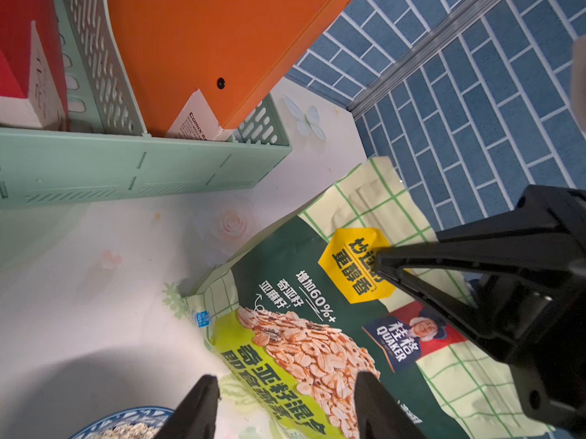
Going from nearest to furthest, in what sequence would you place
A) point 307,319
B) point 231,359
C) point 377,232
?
point 377,232, point 307,319, point 231,359

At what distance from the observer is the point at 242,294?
18.6cm

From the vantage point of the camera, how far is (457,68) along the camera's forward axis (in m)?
0.570

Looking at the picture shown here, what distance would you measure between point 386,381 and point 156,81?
0.307 meters

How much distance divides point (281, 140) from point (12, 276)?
0.264 metres

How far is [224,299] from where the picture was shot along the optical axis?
0.199m

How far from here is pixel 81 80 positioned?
0.256 meters

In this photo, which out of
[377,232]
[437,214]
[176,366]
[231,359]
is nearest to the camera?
[377,232]

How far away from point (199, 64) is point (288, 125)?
271 millimetres

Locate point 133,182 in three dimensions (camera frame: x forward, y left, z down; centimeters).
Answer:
(22.8, 14.4, -3.1)

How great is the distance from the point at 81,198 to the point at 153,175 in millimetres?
60

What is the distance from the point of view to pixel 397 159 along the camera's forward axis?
2.176 feet

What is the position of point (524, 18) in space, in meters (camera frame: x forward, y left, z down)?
(0.497, -0.423, -0.344)

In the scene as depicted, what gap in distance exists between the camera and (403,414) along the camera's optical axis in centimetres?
6.8

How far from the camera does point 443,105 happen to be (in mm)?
589

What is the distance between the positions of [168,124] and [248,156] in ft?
0.269

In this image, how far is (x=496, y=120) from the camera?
0.525 m

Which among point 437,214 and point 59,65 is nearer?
point 59,65

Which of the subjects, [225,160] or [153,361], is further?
[225,160]

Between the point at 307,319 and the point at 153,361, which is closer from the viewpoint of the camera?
the point at 307,319

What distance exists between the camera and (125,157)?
193mm

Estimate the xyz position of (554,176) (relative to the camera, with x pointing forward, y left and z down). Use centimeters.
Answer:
(46.5, -46.1, -7.0)

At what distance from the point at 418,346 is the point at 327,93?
62.8 centimetres
